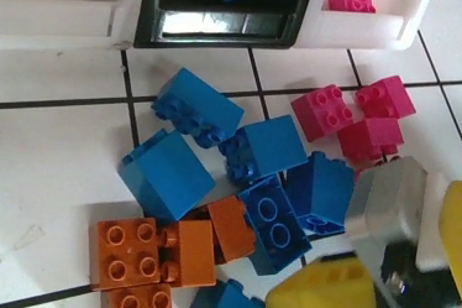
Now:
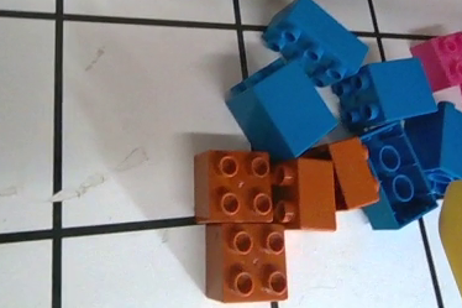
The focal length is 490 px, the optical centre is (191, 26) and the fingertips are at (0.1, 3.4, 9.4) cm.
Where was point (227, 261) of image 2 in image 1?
out of view
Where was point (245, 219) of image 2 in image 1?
[132, 283]
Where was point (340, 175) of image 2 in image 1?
[218, 231]
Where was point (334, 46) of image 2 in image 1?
[212, 113]
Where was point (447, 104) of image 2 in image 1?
[318, 154]
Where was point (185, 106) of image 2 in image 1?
[80, 180]
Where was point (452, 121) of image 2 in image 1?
[321, 170]
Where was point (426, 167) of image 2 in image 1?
[301, 213]
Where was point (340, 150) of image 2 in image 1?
[218, 208]
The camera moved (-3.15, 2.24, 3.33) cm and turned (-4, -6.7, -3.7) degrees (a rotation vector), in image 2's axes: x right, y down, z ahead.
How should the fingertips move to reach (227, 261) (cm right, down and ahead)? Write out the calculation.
In image 1: out of view, so can't triangulate
Depth by eye ≈ 21.0 cm
Right of the camera = (x - centre x) · depth / focal length = (227 - 191) · 21.0 / 490 = 1.5 cm
Down from the camera = (y - centre y) · depth / focal length = (261 - 26) · 21.0 / 490 = 10.1 cm
From the fingertips = (right, down, depth) - fingertips = (1.5, 10.1, 21.0) - (0.1, 3.4, 9.4) = (1.4, 6.7, 11.6) cm
If I closed now, would that point be between the fingertips? no
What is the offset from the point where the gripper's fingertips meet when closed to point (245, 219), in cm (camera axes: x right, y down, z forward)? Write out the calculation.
In image 1: (132, 283)
Lens distortion: small
Without the rotation = (132, 283) rotated by (4, 6.7, 3.7) degrees = (176, 237)
Shift in x = 176 - 245 = -69 px
Pixels from centre = 176 - 191 = -15 px
Depth = (focal length · move right - pixels from centre · move ahead) / shift = (490 · (-3.15) - (-15) · 3.33) / (-69) = (-1543.5 - (-49.95)) / (-69) = -1493.55 / (-69) = 21.6 cm
Right of the camera = (x - centre x) · depth / focal length = (245 - 191) · 21.6 / 490 = 2.4 cm
Down from the camera = (y - centre y) · depth / focal length = (219 - 26) · 21.6 / 490 = 8.5 cm
From the fingertips = (right, down, depth) - fingertips = (2.4, 8.5, 21.6) - (0.1, 3.4, 9.4) = (2.3, 5.1, 12.2) cm
If I closed now, would that point be between the fingertips? no
